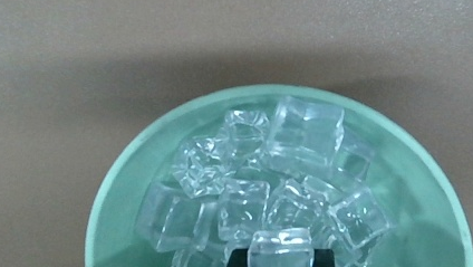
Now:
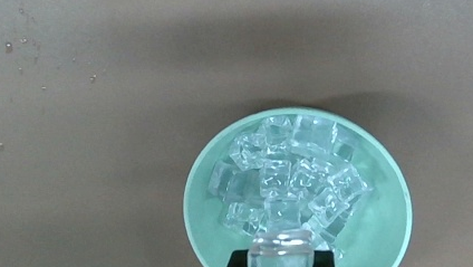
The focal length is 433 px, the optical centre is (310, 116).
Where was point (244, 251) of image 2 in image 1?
on the gripper
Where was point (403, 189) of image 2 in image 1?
[457, 220]
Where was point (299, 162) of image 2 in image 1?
[282, 184]
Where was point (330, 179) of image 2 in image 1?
[332, 210]
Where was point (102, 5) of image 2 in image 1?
out of view
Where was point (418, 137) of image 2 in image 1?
[461, 148]
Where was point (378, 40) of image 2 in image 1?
[402, 0]
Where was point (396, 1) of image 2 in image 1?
out of view
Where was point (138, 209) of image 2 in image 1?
[42, 260]
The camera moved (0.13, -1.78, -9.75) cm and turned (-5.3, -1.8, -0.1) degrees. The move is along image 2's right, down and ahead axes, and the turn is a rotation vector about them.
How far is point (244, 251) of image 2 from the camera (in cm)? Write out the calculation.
Same point in image 1: it moves with the camera, so can't triangulate
Estimated depth ≈ 15.7 cm
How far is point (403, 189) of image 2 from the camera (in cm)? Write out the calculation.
Same point in image 1: (457, 220)
Lens distortion: small
With the camera's turn undone = (457, 220) rotated by (5.3, 1.8, 0.1) degrees = (469, 180)
Parallax in x = 469 - 403 = 66 px
Pixels from centre = 469 - 310 = 159 px
Depth = (focal length · move right - pixels from centre · move ahead) / parallax = (433 · 0.13 - 159 · (-9.75)) / 66 = (56.29 - (-1550.25)) / 66 = 1606.54 / 66 = 24.3 cm
